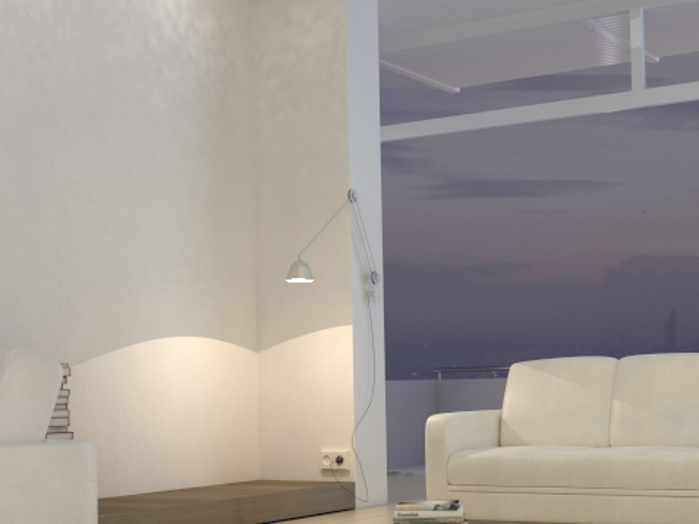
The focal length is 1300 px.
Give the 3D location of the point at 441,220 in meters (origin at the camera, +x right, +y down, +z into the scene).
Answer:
(1.02, -0.46, 14.32)

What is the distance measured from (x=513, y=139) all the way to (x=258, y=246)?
22.7ft

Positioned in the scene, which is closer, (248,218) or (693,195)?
(248,218)

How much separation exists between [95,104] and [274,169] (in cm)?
137

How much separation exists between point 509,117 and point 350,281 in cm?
296

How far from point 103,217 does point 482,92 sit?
8127 millimetres

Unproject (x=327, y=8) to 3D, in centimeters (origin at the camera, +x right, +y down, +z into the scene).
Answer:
(-13, -153, 795)

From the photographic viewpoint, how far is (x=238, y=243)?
7987 millimetres

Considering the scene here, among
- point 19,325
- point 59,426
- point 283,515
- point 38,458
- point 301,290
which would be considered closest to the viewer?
point 38,458

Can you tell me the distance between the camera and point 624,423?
667 centimetres

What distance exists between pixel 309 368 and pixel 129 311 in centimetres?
122

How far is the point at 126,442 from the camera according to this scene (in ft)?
23.2

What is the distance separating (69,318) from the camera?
6797 millimetres

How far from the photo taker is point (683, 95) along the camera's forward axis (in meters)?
9.32

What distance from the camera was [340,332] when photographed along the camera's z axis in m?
7.73

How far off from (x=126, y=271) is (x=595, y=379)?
2.61 meters

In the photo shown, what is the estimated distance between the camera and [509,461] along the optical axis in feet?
21.0

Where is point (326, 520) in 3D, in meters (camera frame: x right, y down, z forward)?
(-0.13, 1.40, 7.01)

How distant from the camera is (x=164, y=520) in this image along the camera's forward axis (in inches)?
245

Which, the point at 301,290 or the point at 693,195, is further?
the point at 693,195

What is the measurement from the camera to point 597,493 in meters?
6.15

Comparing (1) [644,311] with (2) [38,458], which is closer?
(2) [38,458]

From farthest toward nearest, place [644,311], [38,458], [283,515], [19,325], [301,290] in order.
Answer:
1. [644,311]
2. [301,290]
3. [283,515]
4. [19,325]
5. [38,458]
